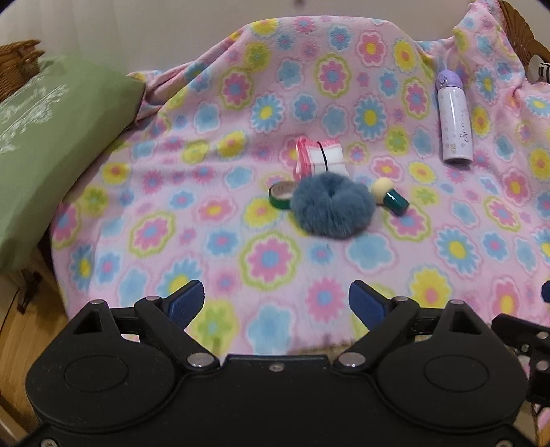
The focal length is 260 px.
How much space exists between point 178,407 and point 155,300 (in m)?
0.066

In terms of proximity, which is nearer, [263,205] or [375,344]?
[375,344]

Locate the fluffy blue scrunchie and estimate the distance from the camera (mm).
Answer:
(331, 204), 288 mm

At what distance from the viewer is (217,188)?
398 millimetres

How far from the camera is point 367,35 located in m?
0.352

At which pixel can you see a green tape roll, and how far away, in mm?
(281, 194), 348 mm

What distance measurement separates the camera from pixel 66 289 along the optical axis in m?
0.270

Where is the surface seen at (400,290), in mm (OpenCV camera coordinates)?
(122, 65, 230)

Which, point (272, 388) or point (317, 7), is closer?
point (272, 388)

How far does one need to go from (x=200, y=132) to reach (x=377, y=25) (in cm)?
39.5

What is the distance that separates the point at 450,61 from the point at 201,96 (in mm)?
525

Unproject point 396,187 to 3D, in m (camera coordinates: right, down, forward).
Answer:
(0.184, -0.057, 0.364)

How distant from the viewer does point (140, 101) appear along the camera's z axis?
43.8 cm

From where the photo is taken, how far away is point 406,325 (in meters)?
0.075

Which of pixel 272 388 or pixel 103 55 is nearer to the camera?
pixel 272 388

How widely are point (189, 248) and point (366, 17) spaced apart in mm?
513

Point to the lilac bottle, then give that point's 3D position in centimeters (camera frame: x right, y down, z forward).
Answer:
(455, 117), at (32.9, -19.8, 36.0)

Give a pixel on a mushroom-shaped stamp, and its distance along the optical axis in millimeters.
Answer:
(390,195), 317 millimeters

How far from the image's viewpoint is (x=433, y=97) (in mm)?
392

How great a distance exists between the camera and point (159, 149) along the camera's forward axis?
1.373 feet

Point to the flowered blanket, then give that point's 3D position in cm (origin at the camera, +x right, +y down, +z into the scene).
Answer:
[220,192], at (-9.0, -5.0, 39.2)

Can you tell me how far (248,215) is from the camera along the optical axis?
34.3cm
